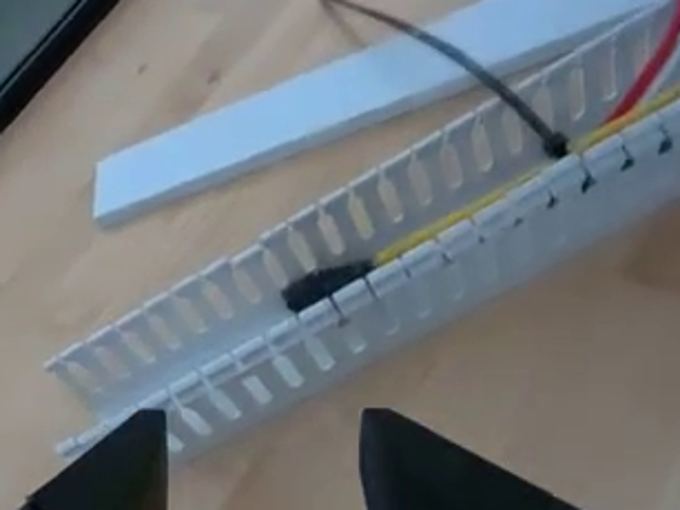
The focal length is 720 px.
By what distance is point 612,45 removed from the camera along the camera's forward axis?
1.071 feet

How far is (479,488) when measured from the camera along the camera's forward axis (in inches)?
3.17

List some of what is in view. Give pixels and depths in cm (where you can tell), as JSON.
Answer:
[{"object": "ziptie", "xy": [481, 78], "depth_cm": 37.4}, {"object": "flat white strip", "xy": [379, 83], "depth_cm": 40.3}, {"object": "cables", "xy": [430, 231]}, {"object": "small dark plug", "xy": [317, 291]}]

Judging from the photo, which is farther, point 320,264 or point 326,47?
point 326,47

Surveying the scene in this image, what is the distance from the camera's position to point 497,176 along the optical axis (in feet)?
1.071

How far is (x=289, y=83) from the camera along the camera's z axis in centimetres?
42.7

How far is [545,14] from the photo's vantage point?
394 millimetres

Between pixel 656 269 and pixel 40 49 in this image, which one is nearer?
pixel 656 269

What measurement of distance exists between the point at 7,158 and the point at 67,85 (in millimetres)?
74

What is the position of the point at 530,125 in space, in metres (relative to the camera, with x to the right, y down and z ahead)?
(0.076, -0.052, 0.320)

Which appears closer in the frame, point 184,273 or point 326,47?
point 184,273

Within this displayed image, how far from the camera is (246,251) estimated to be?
30.6 centimetres

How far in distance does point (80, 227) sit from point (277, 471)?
0.217 m

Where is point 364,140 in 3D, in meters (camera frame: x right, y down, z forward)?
(0.010, -0.058, 0.383)

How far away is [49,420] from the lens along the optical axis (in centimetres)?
32.7

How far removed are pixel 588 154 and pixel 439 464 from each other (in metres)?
0.205

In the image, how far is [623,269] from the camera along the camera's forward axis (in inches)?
11.51

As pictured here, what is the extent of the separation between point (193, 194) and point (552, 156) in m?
0.185
